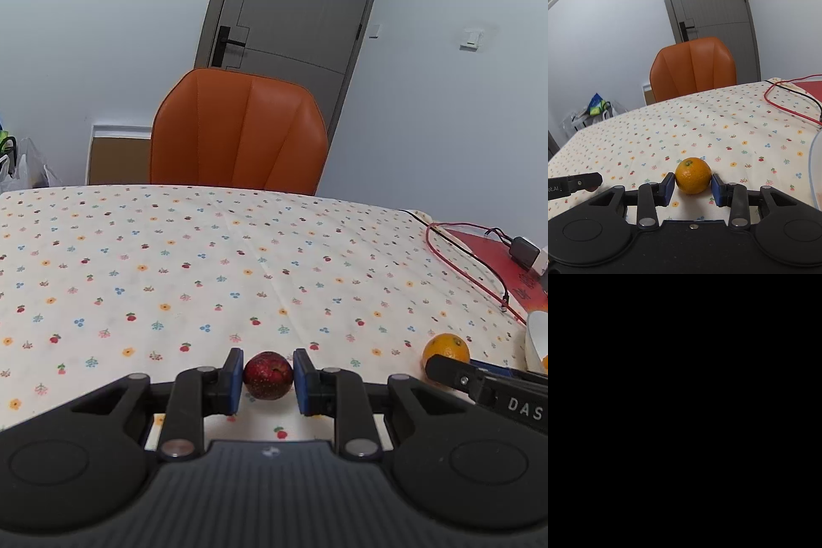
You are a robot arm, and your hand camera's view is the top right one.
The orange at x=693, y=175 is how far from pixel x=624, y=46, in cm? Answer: That's roughly 188 centimetres.
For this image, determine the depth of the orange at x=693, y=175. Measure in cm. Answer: It's roughly 15 centimetres from the lens.
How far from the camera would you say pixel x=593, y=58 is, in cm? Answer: I'd estimate 155 centimetres.
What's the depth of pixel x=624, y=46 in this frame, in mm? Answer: 1512 millimetres or so.
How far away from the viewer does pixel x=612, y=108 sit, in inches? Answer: The depth is 65 inches.
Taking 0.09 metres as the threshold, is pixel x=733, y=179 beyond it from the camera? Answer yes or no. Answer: Yes.
